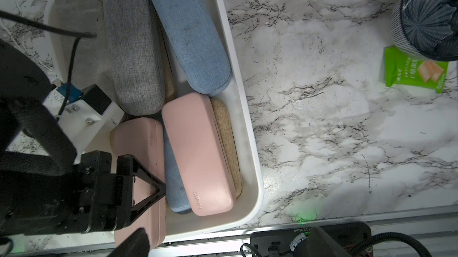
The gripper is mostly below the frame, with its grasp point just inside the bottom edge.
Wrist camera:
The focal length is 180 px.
Q: in the gripper's frame, how should the end effector translate to align with the green packet?
Options: 10.2 inches to the right and 2.2 inches down | 10.2 inches to the right and 2.2 inches up | 10.2 inches to the left and 2.2 inches down | 10.2 inches to the left and 2.2 inches up
Answer:
10.2 inches to the right and 2.2 inches up
How deep is the green packet relative to the fingertips, in the gripper's pointing direction?
Options: 8.4 inches | 3.9 inches
Answer:
8.4 inches
How far are you from the white storage box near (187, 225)? Measure from the fingertips.
Options: 7.9 inches | 5.5 inches | 3.8 inches
Answer:
7.9 inches
